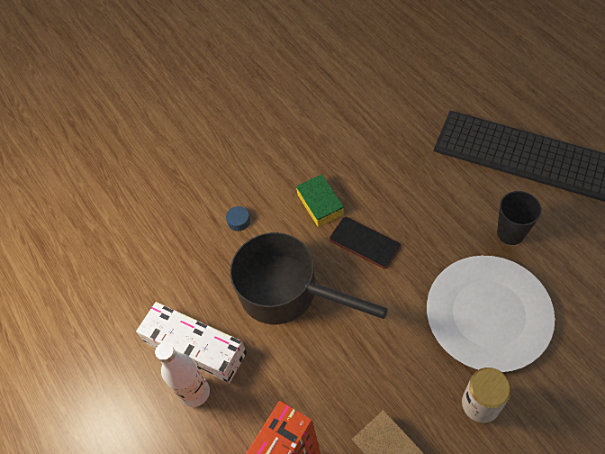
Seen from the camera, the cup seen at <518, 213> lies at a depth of 5 feet.
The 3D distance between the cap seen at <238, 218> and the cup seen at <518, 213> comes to 2 feet.
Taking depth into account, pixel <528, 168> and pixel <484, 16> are 2 feet apart.
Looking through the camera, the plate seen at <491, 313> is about 4 feet away.
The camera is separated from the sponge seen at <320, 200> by 5 feet.
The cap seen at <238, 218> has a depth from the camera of 5 feet.
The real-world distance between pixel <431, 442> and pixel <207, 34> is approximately 4 feet.
